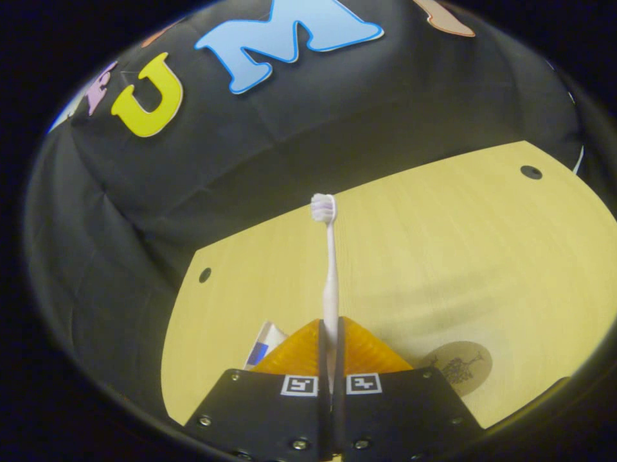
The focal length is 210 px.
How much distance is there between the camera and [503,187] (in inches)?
10.32

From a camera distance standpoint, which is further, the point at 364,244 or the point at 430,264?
the point at 364,244

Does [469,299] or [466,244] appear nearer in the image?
[469,299]

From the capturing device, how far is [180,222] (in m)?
0.66

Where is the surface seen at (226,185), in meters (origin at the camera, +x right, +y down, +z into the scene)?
(-0.232, -0.144, 0.536)

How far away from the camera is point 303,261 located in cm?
39.8

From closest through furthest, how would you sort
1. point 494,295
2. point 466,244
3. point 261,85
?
1. point 494,295
2. point 466,244
3. point 261,85

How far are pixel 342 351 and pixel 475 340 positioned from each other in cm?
20.0

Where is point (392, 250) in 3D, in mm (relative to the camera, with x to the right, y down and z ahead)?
(138, 37, 318)

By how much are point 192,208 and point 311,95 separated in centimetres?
52.7

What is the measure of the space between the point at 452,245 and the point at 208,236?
74.2 centimetres

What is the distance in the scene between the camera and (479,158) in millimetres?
348

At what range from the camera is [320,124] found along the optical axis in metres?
0.39

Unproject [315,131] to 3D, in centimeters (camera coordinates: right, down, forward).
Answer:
(1.0, -24.7, 40.2)

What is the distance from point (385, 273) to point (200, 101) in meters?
0.57

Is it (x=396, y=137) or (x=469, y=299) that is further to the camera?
(x=396, y=137)

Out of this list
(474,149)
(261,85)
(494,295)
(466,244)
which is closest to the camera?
(494,295)

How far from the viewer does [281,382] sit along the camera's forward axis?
0.201 feet

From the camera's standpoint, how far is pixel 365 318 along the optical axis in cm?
25.7

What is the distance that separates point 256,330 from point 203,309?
8.32 inches

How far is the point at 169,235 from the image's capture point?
725 mm

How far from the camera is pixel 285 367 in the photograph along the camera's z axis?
0.08 metres

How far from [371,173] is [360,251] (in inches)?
9.69
